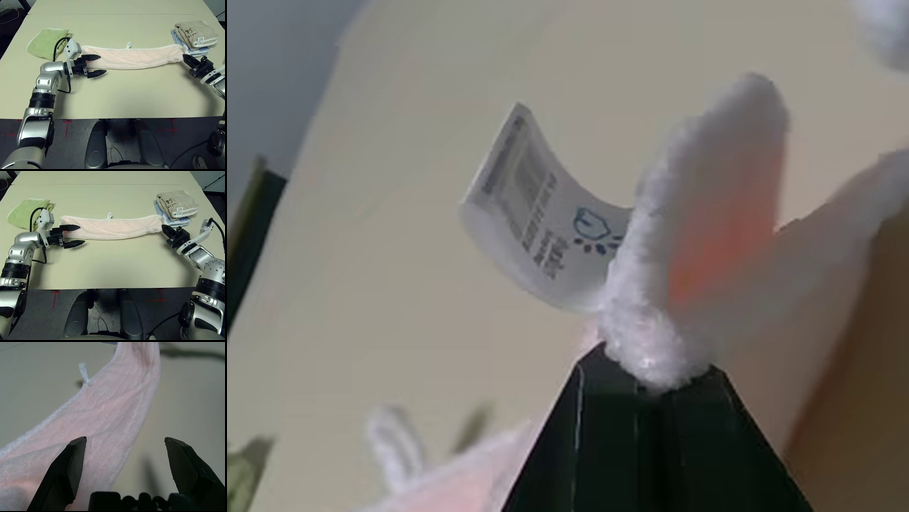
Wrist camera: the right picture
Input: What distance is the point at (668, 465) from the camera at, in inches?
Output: 3.8
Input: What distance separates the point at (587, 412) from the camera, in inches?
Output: 4.0
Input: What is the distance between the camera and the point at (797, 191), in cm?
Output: 23.7
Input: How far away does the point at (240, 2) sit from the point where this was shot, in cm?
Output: 160.0
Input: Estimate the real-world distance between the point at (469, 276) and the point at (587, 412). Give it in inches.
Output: 12.2
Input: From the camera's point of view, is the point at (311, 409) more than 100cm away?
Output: no
